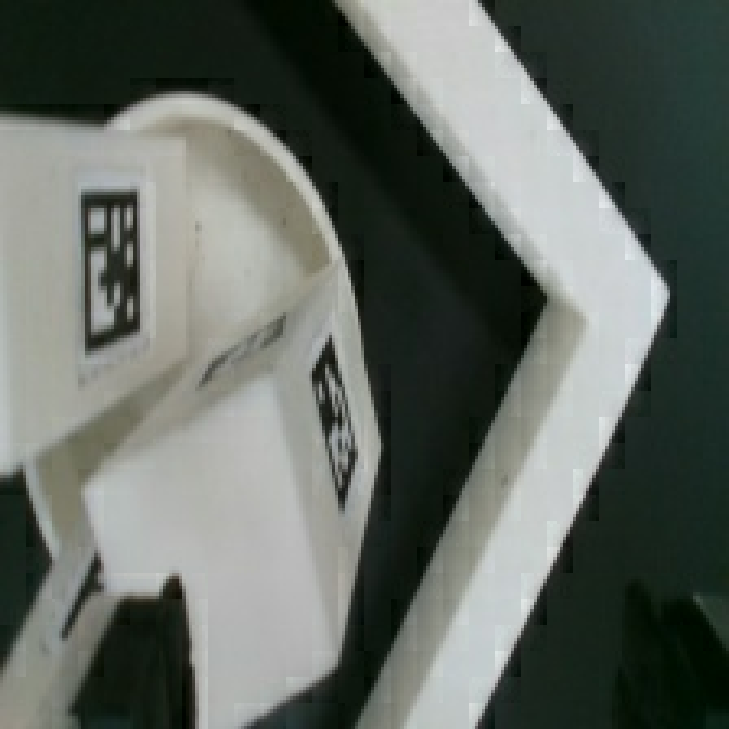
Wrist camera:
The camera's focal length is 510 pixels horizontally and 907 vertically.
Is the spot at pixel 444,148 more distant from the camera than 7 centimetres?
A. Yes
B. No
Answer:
A.
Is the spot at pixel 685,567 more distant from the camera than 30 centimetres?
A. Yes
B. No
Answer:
B.
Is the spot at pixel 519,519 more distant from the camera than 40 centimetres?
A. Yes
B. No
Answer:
B.
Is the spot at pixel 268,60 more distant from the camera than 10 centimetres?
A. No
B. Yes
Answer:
B.
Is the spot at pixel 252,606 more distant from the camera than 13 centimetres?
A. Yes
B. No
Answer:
B.
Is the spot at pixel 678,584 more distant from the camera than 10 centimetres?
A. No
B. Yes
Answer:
B.
